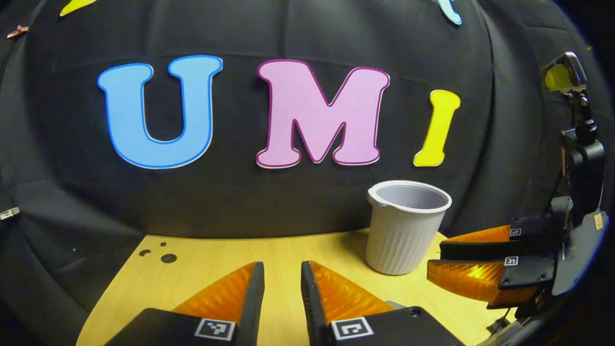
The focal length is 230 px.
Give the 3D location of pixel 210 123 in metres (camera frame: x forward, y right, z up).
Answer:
(0.433, -0.204, 0.119)

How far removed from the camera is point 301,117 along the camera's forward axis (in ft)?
1.565

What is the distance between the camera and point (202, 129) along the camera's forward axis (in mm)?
433

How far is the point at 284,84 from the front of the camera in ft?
1.448

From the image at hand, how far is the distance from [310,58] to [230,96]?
0.200 metres

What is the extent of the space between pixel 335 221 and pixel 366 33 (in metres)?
0.577

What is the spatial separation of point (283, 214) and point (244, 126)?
27.1 cm

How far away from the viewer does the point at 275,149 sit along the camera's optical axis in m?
0.488

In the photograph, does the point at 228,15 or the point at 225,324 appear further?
the point at 228,15

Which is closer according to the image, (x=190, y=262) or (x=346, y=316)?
(x=346, y=316)

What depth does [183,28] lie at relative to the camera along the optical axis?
13.16 inches

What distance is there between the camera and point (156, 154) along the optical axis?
16.50 inches

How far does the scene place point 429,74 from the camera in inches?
20.02

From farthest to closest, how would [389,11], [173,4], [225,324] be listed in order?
[389,11]
[173,4]
[225,324]

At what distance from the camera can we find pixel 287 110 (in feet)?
1.521

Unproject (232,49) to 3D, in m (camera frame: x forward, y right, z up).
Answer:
(0.388, -0.149, 0.296)

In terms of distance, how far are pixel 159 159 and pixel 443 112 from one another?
764 mm

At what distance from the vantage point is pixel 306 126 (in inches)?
19.17

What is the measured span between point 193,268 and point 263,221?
235 millimetres

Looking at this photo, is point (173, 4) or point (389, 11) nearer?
point (173, 4)

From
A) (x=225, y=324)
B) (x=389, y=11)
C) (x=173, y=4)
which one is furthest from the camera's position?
(x=389, y=11)

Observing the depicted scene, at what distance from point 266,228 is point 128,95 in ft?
1.674

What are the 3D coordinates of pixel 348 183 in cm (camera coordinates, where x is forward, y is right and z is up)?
(58.5, 11.0, -3.1)
